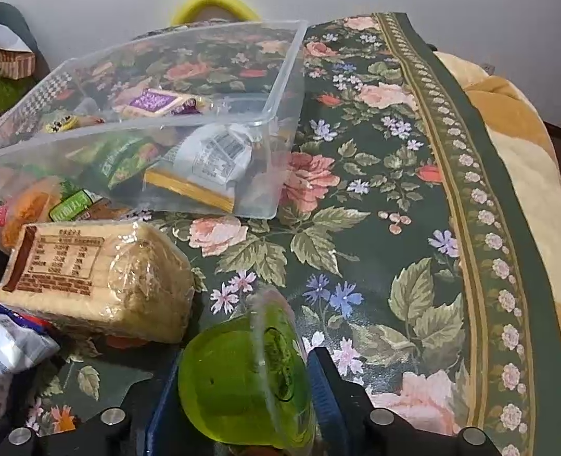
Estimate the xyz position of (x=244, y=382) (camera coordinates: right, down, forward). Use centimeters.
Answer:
(-1.0, 4.6, 8.9)

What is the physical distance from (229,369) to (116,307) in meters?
0.04

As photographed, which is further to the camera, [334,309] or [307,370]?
[334,309]

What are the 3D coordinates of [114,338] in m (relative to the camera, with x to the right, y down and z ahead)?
(-0.077, 0.050, 0.129)

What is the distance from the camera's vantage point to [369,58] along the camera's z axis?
1.117 ft

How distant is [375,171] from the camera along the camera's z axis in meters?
0.20

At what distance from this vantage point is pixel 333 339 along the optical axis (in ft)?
0.41

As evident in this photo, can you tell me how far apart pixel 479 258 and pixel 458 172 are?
0.07m

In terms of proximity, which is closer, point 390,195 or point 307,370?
point 307,370

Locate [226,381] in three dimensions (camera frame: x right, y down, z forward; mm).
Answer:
(-16, 47, 90)

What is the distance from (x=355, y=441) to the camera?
0.06m

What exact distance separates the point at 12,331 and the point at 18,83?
162.0 cm

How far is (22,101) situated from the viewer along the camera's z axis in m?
0.21

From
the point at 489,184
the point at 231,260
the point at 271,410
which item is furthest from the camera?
the point at 489,184

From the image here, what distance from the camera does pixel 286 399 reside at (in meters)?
0.09

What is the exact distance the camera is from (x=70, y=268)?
9.4 cm

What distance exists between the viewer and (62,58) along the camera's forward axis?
46.22 inches

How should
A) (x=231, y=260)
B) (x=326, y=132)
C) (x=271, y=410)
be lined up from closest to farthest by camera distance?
(x=271, y=410) < (x=231, y=260) < (x=326, y=132)

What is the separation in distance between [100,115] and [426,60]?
383 millimetres

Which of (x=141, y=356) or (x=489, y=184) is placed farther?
(x=489, y=184)

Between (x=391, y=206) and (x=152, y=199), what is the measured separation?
5.52 inches

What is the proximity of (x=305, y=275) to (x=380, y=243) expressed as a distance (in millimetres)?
43

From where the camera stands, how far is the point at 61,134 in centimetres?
14.8
